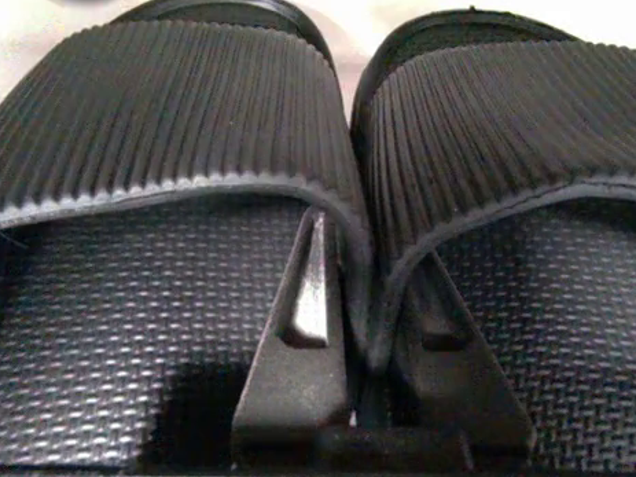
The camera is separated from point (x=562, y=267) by 13.0 cm.
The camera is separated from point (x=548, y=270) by 13.0 cm.
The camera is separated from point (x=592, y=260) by 12.9 cm.
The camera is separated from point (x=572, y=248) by 13.1 cm.
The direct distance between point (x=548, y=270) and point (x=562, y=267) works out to 0.4 cm.
